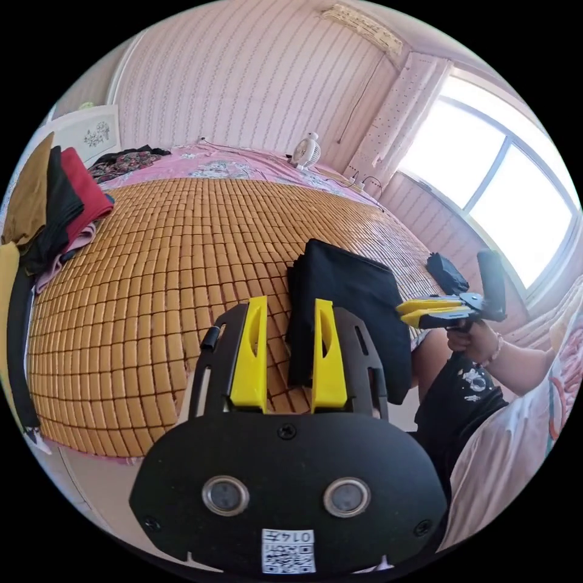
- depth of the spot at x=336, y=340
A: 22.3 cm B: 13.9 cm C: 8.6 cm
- C
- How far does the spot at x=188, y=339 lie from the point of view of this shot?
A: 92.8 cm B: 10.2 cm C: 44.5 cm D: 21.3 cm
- D
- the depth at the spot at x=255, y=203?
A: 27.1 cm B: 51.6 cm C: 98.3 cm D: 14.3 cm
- B
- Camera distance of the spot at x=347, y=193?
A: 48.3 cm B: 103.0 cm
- B
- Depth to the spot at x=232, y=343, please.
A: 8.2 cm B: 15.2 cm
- A
